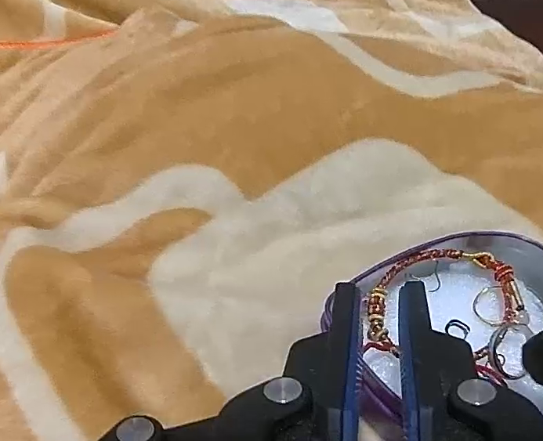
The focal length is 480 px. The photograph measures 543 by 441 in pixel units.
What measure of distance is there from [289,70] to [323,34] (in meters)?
0.055

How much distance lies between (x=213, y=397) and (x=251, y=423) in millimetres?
107

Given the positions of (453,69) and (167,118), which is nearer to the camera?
(167,118)

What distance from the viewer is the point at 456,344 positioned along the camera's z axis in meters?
0.093

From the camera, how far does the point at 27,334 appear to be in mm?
179

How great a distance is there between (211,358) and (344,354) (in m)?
0.104

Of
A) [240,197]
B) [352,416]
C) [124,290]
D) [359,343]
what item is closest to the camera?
[352,416]

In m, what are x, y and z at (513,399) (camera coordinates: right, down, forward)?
(0.040, 0.032, 0.071)

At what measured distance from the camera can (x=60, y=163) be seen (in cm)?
24.3

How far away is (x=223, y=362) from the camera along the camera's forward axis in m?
0.184

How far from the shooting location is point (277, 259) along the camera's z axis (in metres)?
0.216

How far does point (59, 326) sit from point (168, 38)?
0.608 feet

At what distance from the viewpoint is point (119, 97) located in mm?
254

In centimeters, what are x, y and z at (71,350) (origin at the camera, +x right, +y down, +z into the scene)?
(-8.3, 5.2, 17.8)

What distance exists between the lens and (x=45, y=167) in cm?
24.4

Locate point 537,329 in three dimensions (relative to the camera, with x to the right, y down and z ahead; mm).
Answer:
(97, 44, 159)

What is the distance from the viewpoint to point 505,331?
0.162m

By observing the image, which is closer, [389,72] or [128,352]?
[128,352]

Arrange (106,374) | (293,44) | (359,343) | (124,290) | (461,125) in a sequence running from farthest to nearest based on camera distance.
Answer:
1. (293,44)
2. (461,125)
3. (124,290)
4. (106,374)
5. (359,343)

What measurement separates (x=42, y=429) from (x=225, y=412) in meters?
0.120

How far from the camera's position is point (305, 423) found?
0.258ft

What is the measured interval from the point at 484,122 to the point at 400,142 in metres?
0.063
